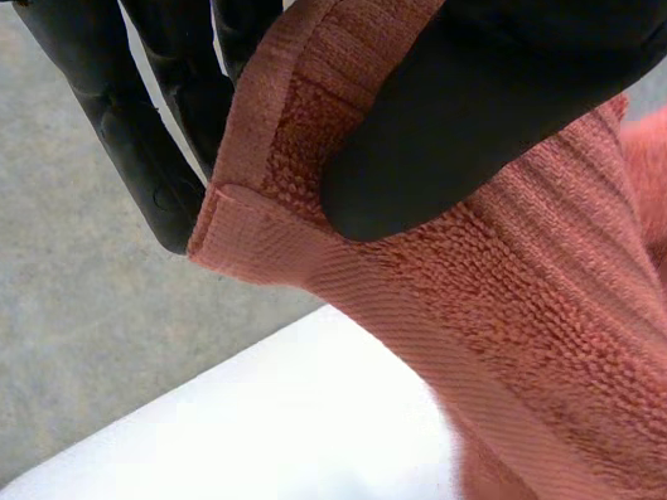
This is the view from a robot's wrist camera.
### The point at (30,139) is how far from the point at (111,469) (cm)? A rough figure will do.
37 cm

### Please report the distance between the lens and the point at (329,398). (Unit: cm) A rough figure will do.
43 cm

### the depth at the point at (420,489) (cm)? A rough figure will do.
29 cm

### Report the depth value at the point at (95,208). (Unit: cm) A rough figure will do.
57 cm

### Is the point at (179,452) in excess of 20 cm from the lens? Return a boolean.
True

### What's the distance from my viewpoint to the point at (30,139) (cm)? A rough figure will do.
55 cm

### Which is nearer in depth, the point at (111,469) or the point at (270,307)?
The point at (111,469)

